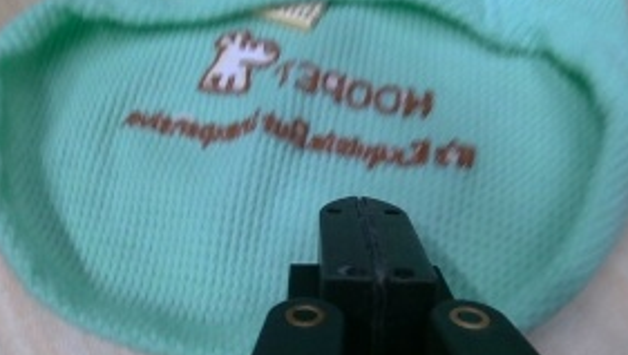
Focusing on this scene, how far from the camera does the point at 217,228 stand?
12.5 cm

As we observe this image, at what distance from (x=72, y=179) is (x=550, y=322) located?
12.7 centimetres

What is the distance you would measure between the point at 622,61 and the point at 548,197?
0.161ft

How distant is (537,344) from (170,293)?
86 millimetres

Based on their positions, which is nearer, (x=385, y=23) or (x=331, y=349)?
(x=331, y=349)

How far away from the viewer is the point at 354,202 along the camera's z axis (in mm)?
99

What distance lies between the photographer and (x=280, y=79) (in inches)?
5.67

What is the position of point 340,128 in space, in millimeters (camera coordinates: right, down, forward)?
(7, -13, 135)

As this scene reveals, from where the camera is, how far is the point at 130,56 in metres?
0.15

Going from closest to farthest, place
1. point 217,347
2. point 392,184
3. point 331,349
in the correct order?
point 331,349
point 217,347
point 392,184

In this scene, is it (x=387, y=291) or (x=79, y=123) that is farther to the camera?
(x=79, y=123)

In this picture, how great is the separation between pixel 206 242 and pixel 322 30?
7.4 centimetres

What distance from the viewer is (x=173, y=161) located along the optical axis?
0.13m

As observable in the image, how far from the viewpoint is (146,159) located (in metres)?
0.13

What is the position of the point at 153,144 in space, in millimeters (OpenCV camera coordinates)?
(-45, -9, 136)

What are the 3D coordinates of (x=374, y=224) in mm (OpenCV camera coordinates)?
(11, 9, 88)

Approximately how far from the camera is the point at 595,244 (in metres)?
0.11

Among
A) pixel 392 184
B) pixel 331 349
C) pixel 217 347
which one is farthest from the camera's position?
pixel 392 184

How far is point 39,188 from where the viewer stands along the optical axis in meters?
0.13

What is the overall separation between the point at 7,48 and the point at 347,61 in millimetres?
103

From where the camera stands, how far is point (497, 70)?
0.455ft

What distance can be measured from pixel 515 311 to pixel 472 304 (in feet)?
0.15

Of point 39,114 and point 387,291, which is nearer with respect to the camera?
point 387,291
